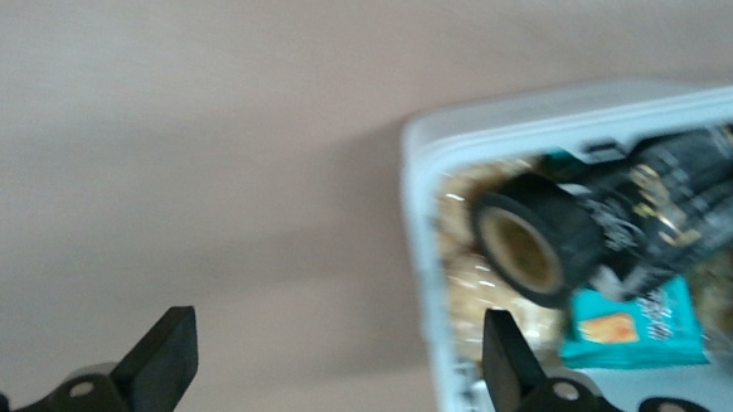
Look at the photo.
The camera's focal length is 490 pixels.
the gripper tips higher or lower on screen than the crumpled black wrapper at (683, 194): Lower
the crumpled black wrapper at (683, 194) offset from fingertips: Right: 132 mm, then up: 45 mm, then forward: 28 mm
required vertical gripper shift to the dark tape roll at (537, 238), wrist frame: Up: 25 mm
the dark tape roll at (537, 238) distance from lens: 198 mm
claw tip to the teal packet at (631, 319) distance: 137 mm
